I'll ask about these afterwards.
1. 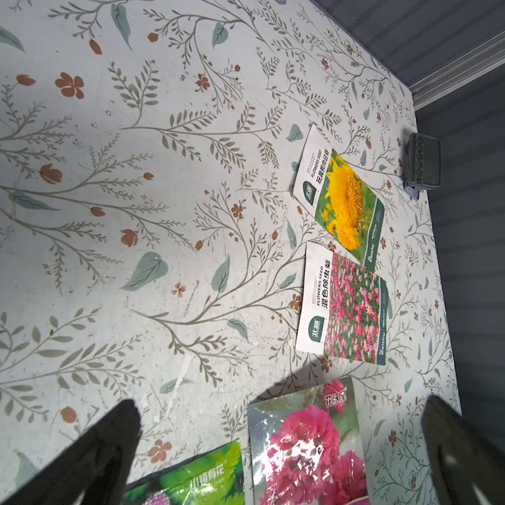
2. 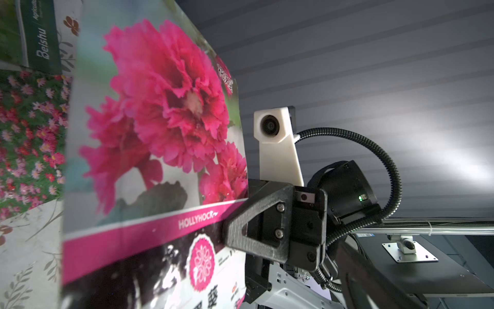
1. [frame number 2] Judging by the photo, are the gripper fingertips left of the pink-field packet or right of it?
Right
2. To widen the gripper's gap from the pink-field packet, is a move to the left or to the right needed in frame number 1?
Left
